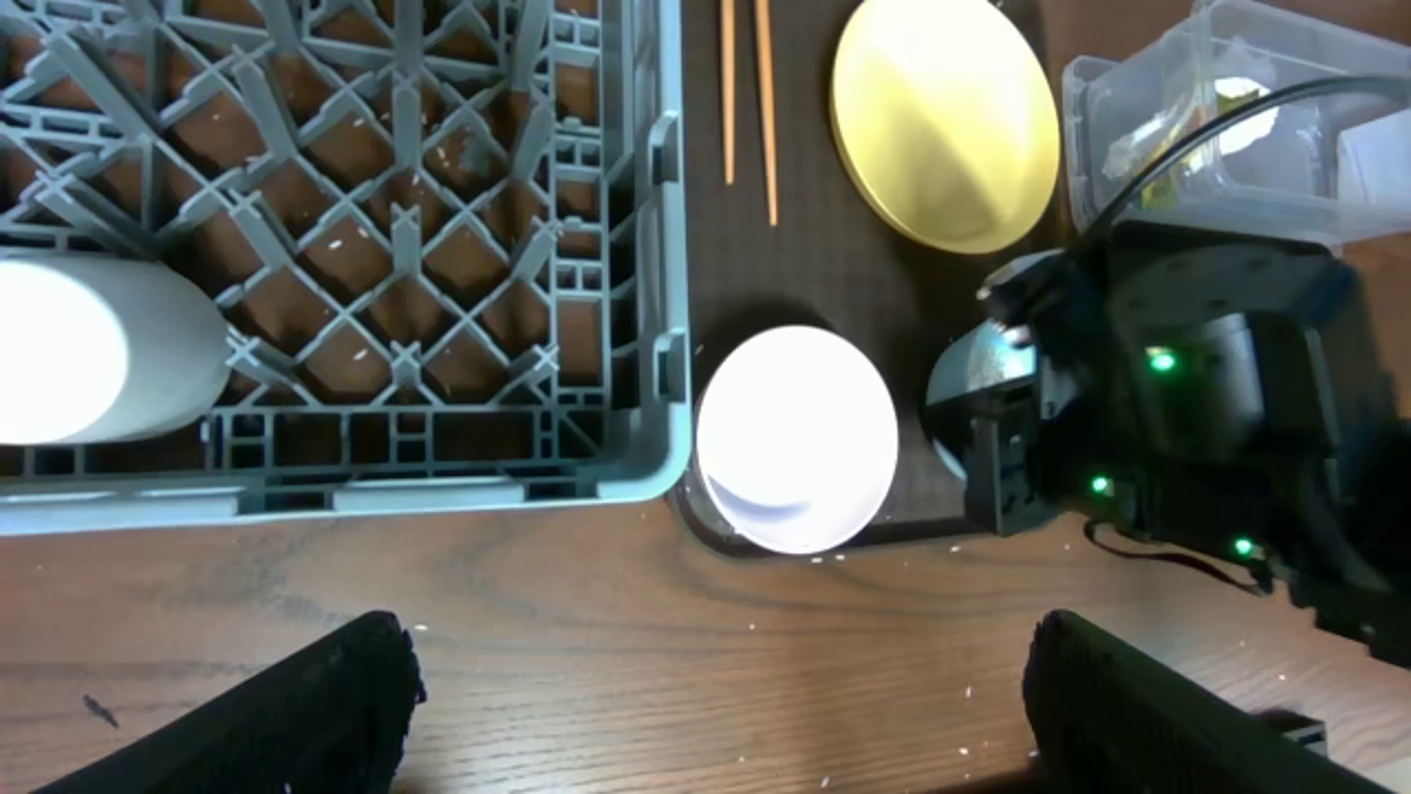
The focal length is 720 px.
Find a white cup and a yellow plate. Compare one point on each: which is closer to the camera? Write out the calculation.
White cup: pixel (115, 371), depth ≈ 22.6 cm
Yellow plate: pixel (942, 100), depth ≈ 48.4 cm
Compare the depths: 22.6 < 48.4
Answer: white cup
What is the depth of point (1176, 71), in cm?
47.4
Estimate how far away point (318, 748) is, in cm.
7.9
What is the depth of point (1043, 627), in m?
0.09
